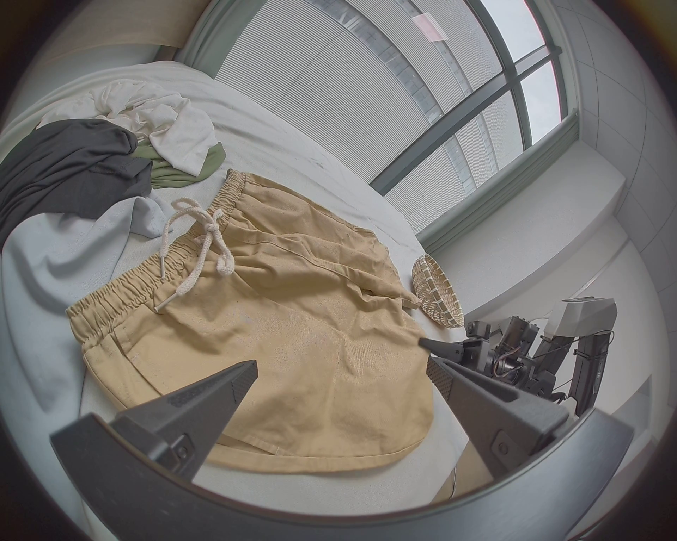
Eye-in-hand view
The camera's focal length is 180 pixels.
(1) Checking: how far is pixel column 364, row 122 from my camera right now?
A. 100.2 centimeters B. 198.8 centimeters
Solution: A.
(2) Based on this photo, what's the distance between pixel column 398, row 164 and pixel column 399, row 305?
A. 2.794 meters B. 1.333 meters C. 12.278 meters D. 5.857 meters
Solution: B.
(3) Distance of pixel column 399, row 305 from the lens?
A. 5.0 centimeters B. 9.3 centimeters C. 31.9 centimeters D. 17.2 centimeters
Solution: C.
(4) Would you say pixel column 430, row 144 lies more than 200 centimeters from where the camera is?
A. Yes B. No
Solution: B.
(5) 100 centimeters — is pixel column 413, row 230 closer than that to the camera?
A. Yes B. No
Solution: B.
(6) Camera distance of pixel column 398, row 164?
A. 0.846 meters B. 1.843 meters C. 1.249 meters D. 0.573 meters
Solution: C.
